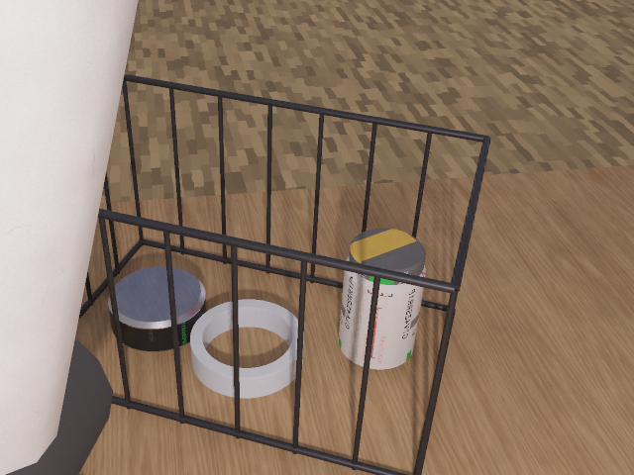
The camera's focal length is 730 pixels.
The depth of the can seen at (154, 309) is 63 cm.
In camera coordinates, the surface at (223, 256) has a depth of 74 cm.
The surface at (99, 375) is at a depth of 39 cm.
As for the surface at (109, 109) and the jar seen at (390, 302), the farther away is the jar seen at (390, 302).
